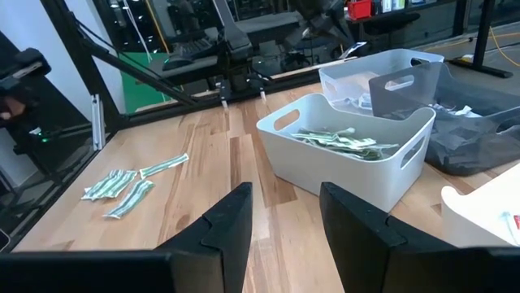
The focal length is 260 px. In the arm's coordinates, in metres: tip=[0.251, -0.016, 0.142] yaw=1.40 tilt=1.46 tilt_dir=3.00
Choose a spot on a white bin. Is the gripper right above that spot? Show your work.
White bin: at (307, 165)
Where the gripper would land: below the picture
Error right in the picture: about 0.018 m
Error up in the picture: about 0.187 m
Picture right, in the arm's axes = (cos(yaw), sin(yaw)) = (cos(1.40), sin(1.40)) = (0.170, 0.985)
Picture up, in the arm's axes = (-sin(yaw), cos(yaw)) = (-0.985, 0.170)
Move = error right * picture right + error up * picture up = 0.018 * (0.170, 0.985) + 0.187 * (-0.985, 0.170) = (-0.181, 0.050) m
Goal = tip + move = (0.251, -0.016) + (-0.181, 0.050) = (0.070, 0.034) m
Length of the move = sqrt((-0.181)^2 + 0.050^2) = 0.188 m
Lined up (within 0.02 m)? 0.188 >= 0.02, so no
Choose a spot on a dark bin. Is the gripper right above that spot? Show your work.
Dark bin: at (474, 145)
Where the gripper would land: below the picture
Error right in the picture: about 0.219 m
Error up in the picture: about 0.194 m
Picture right, in the arm's axes = (cos(yaw), sin(yaw)) = (cos(1.40), sin(1.40)) = (0.170, 0.985)
Picture up, in the arm's axes = (-sin(yaw), cos(yaw)) = (-0.985, 0.170)
Move = error right * picture right + error up * picture up = 0.219 * (0.170, 0.985) + 0.194 * (-0.985, 0.170) = (-0.154, 0.249) m
Goal = tip + move = (0.251, -0.016) + (-0.154, 0.249) = (0.097, 0.233) m
Length of the move = sqrt((-0.154)^2 + 0.249^2) = 0.293 m
Lined up (within 0.02 m)? 0.293 >= 0.02, so no
